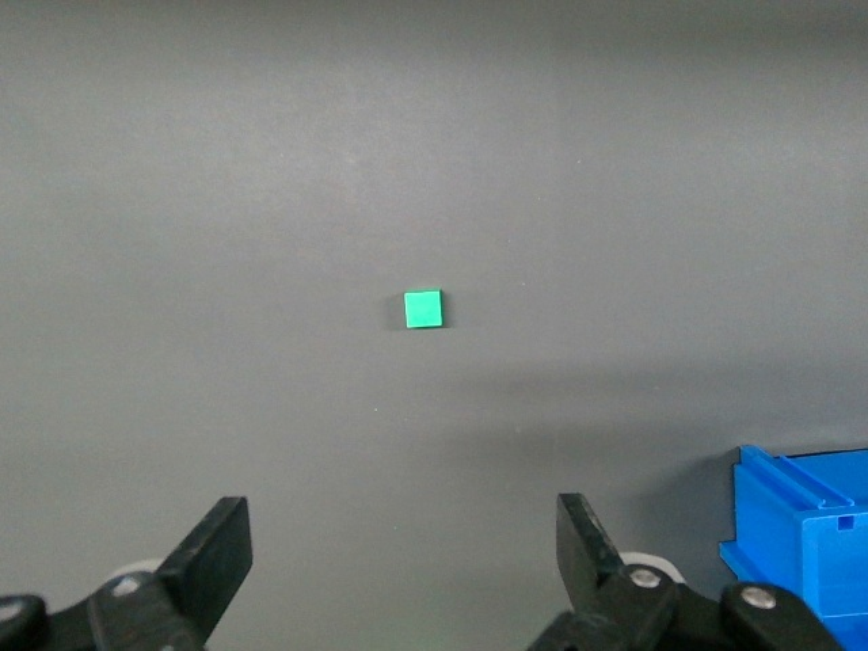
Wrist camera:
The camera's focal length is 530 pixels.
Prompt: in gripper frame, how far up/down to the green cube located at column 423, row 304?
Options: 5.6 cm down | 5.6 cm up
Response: 5.6 cm up

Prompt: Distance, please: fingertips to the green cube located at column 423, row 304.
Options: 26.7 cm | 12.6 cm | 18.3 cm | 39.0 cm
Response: 39.0 cm

